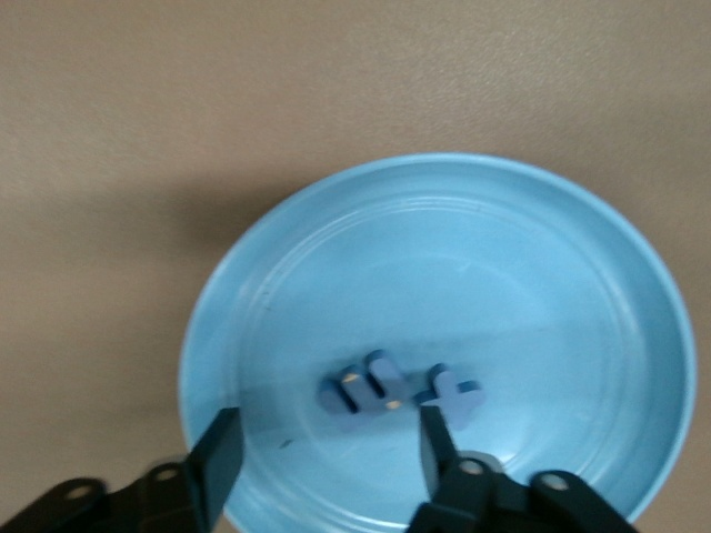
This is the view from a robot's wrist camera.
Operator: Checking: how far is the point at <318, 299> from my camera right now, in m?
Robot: 0.177 m
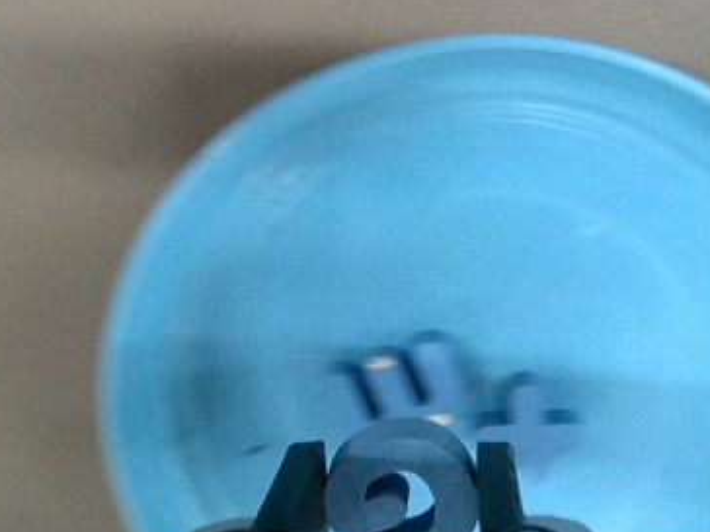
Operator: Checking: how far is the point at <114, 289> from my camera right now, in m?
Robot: 0.220 m
